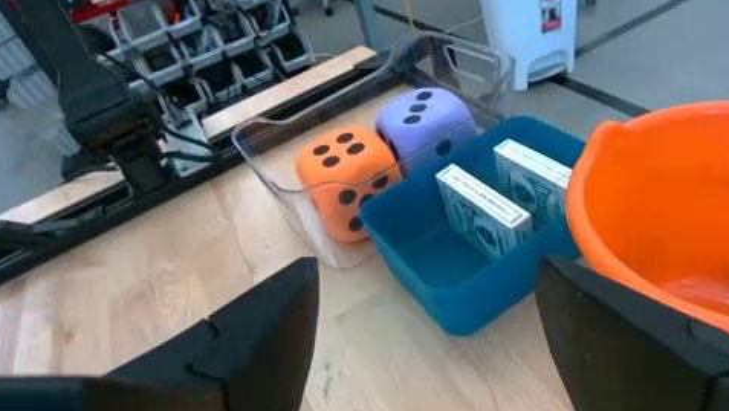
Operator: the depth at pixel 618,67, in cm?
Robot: Somewhere near 210.0 cm.
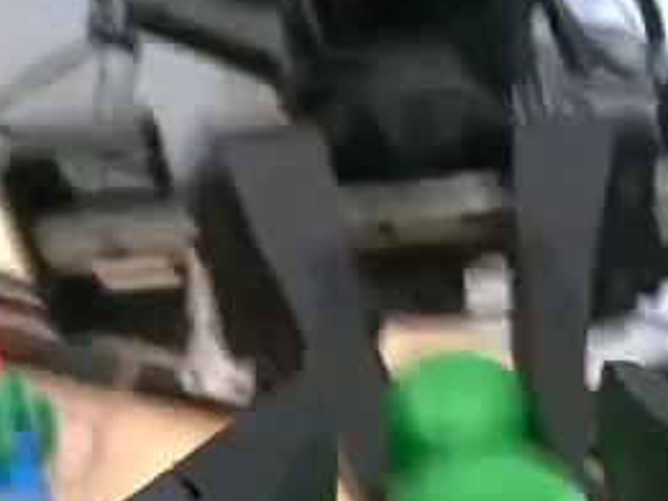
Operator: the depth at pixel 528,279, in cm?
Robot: Somewhere near 15.0 cm.
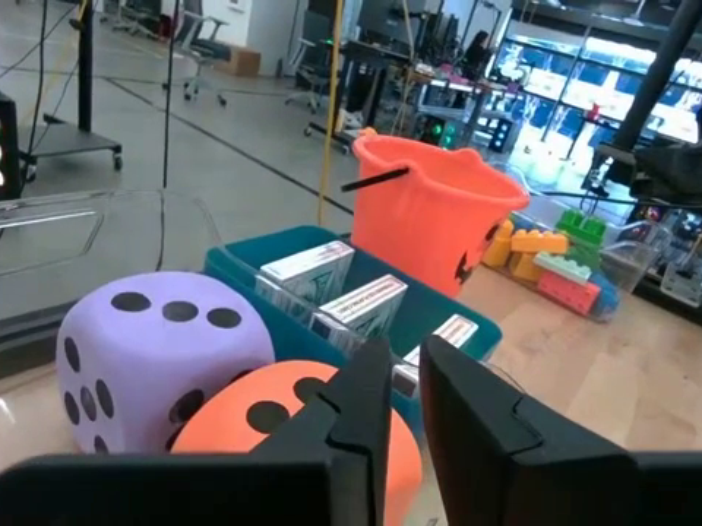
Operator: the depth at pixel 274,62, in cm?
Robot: Somewhere near 604.7 cm.
